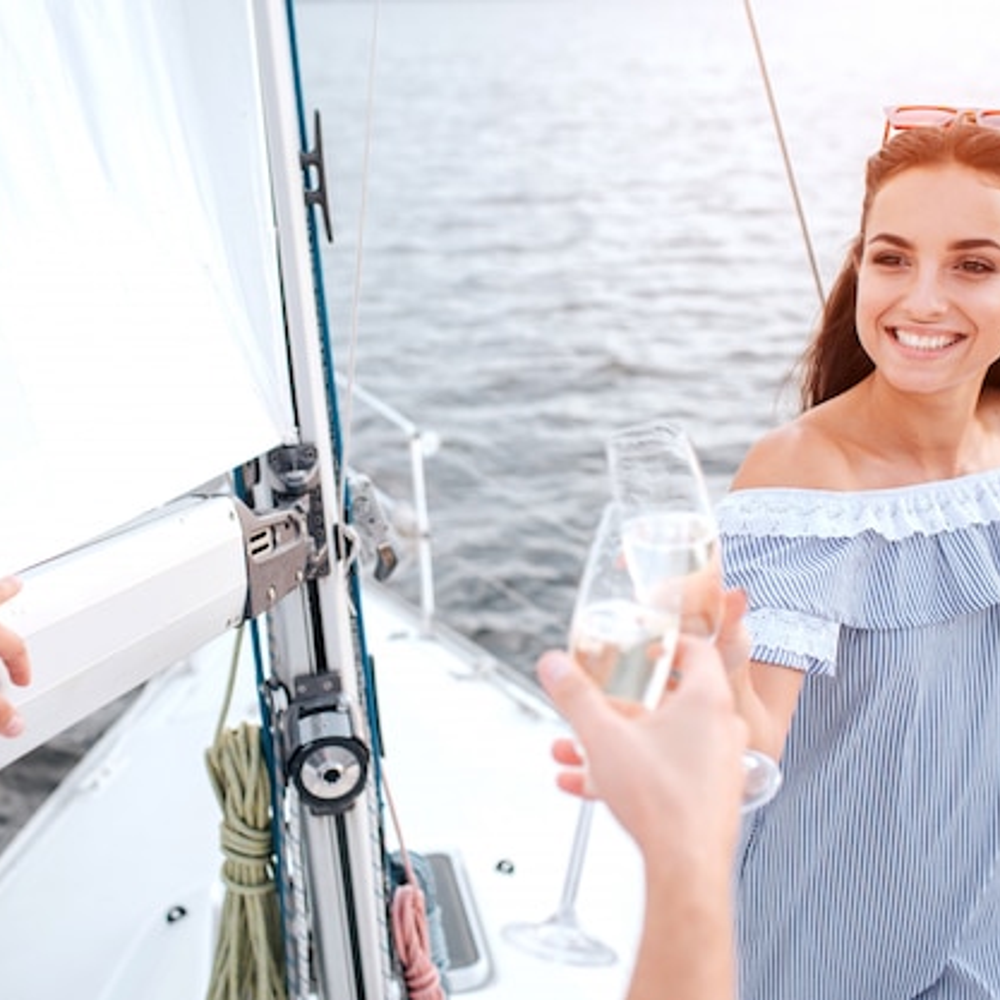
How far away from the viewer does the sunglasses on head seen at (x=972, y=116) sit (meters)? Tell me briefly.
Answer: I'd say 1.48 metres.
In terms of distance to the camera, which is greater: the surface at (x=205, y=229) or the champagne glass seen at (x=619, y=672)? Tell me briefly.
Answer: The surface at (x=205, y=229).
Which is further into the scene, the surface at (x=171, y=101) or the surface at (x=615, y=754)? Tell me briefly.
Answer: The surface at (x=171, y=101), it's more distant.
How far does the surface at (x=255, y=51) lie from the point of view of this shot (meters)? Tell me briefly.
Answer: Maybe 1.43 metres.
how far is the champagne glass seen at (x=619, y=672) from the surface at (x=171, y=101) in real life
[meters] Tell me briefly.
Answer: About 0.60 metres.
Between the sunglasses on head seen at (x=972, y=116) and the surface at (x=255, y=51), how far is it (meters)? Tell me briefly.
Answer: 0.52 metres or so.
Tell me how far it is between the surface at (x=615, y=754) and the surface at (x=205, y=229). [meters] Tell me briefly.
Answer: They're about 0.62 metres apart.
